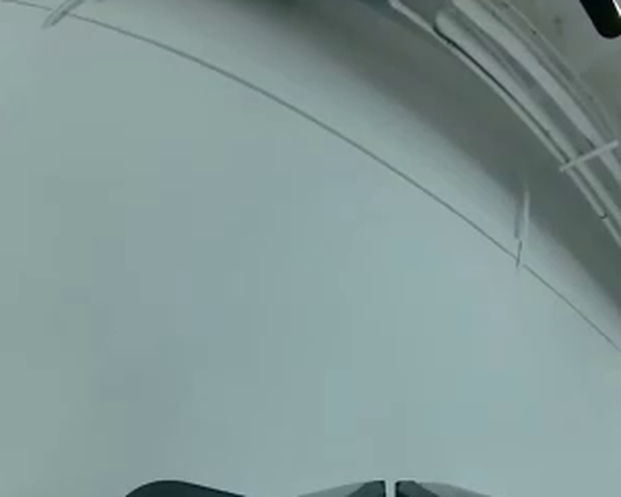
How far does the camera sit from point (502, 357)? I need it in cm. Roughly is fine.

113 cm

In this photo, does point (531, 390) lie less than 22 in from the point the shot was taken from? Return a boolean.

False

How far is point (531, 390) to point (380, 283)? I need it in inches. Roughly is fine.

38 in

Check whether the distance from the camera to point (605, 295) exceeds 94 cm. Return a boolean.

True

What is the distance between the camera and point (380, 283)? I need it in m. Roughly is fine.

1.07 m

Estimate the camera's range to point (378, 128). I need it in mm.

1357 mm

